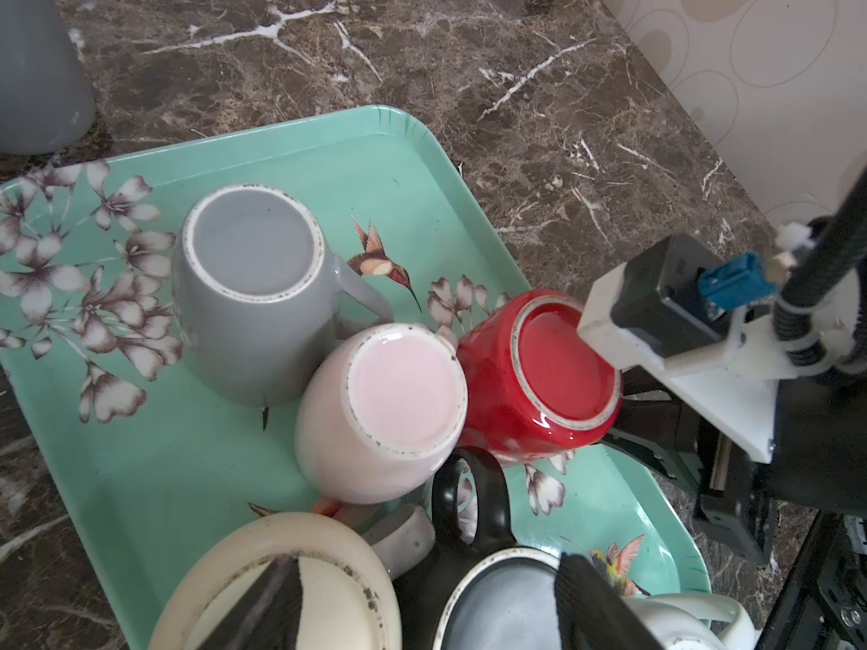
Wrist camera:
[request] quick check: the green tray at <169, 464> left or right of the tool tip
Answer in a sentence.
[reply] Pretty sure it's left.
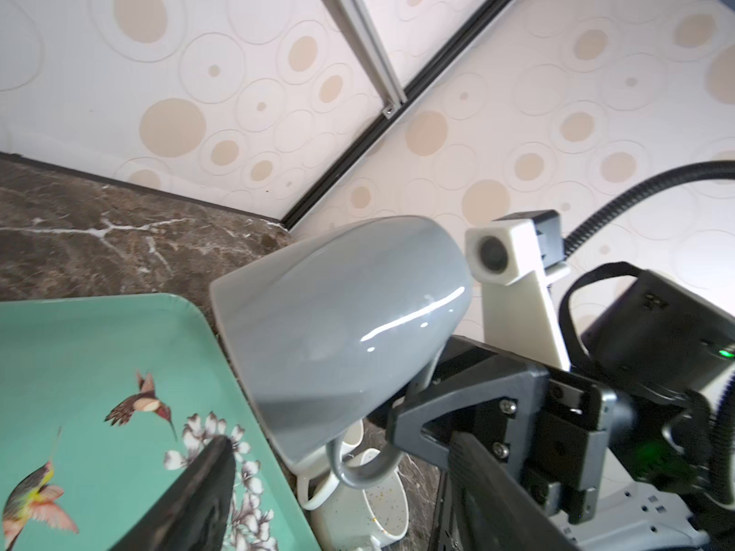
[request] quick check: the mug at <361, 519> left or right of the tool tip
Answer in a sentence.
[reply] Pretty sure it's right.
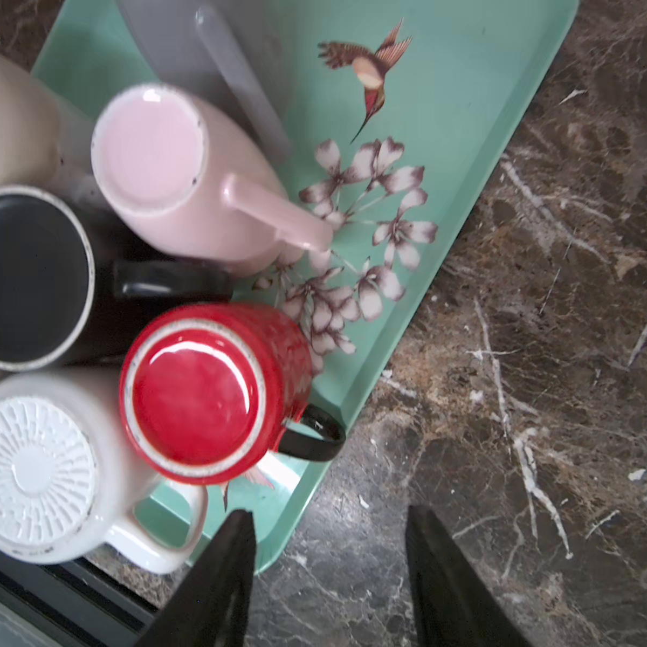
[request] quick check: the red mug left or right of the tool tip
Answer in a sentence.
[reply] Pretty sure it's left.
